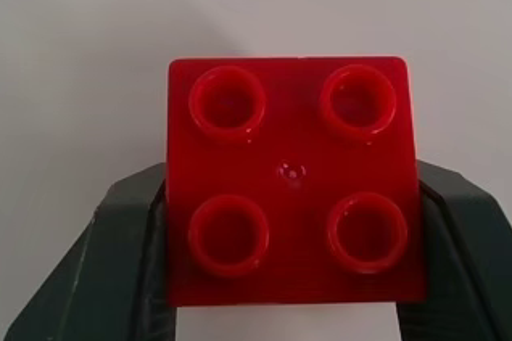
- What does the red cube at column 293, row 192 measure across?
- It's about 3.1cm across.
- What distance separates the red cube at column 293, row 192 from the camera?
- About 8.0cm.
